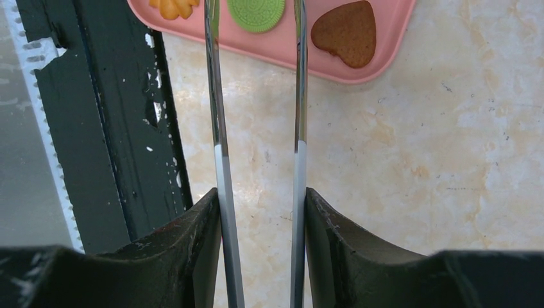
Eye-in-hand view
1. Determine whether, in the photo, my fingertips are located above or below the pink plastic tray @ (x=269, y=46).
below
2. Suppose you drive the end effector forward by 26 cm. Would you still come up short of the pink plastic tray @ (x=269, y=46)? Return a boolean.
false
